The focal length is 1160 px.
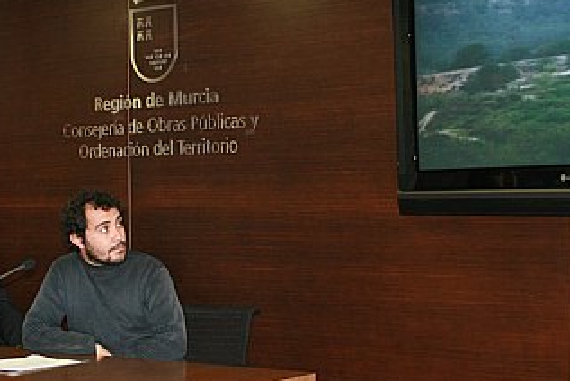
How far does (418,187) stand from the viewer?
4278 mm

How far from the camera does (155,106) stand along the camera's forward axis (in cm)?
533

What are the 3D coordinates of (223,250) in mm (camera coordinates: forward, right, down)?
(5093, -269, 265)

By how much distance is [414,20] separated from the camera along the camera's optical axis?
425 centimetres

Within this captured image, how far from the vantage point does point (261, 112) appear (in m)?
4.97

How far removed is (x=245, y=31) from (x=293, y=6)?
0.27 metres

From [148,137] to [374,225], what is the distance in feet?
4.17

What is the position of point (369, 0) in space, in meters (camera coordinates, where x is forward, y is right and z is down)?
(4.66, 0.34, -0.75)

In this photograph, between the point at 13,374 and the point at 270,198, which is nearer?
the point at 13,374

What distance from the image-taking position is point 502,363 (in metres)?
4.36

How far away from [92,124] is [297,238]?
129cm

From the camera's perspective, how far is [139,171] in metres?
5.39

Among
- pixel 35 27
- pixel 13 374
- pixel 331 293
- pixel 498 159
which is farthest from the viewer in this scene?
pixel 35 27

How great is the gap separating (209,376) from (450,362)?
1391 millimetres

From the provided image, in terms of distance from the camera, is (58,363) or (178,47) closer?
(58,363)

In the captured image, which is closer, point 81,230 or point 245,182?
point 81,230

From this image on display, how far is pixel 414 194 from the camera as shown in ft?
14.1

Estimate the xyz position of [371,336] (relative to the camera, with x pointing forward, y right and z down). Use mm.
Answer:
(4672, 347, 590)

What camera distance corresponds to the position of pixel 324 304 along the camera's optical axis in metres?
4.79

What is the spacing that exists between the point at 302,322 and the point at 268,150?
2.45 ft

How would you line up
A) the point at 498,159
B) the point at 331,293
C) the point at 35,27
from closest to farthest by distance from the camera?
1. the point at 498,159
2. the point at 331,293
3. the point at 35,27

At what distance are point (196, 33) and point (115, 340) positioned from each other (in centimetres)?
163

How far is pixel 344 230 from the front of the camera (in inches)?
187
